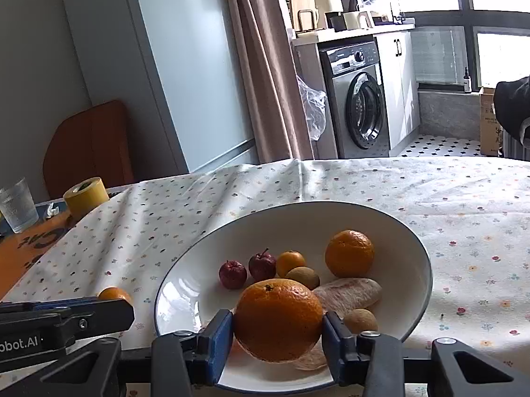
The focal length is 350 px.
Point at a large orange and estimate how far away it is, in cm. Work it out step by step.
Pixel: (278, 314)
Edges: (274, 361), (281, 278)
Apparent size = sqrt((281 - 274)^2 + (361 - 278)^2) = 83 px
True size ≈ 3.4 cm
Depth = focal length * true size / apparent size = 350 * 3.4 / 83 = 14.3 cm
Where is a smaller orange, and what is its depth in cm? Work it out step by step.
Pixel: (291, 259)
Edges: (276, 269), (301, 254)
Apparent size = sqrt((301 - 276)^2 + (269 - 254)^2) = 29 px
True size ≈ 2.4 cm
Depth = focal length * true size / apparent size = 350 * 2.4 / 29 = 29.0 cm
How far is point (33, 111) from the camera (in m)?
1.050
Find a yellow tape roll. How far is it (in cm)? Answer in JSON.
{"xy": [82, 198], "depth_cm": 53.6}
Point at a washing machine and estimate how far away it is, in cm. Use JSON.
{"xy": [351, 68], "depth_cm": 164.4}
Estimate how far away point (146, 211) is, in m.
0.505
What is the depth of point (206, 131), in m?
1.102
